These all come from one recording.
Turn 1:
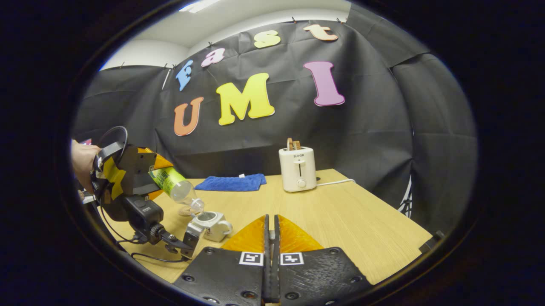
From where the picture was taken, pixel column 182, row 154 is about 33.2 inches away.
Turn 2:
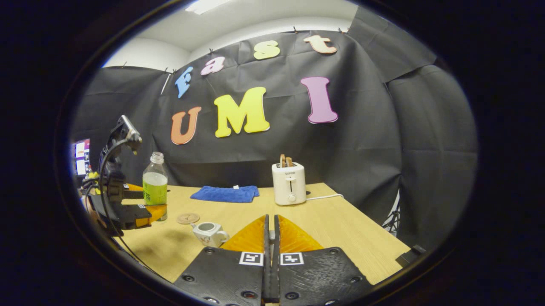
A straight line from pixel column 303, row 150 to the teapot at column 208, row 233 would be 23.6 inches long.
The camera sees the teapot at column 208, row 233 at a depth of 8.7 inches.
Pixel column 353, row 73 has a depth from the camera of 21.8 inches.
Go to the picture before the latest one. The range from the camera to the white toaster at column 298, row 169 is 17.9 inches.
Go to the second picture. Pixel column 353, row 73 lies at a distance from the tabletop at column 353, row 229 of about 34.5 inches.
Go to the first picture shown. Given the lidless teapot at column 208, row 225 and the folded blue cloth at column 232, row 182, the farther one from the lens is the folded blue cloth.
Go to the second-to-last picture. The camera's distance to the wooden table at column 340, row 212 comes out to 10.9 inches.
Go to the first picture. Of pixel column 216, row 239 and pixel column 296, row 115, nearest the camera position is pixel column 216, row 239.
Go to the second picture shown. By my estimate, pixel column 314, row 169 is 27.9 inches from the camera.
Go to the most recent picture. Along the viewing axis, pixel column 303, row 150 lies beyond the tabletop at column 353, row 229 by 17.2 inches.
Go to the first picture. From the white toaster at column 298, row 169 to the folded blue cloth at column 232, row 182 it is 13.2 inches.
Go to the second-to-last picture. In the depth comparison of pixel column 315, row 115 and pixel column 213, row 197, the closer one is pixel column 213, row 197.
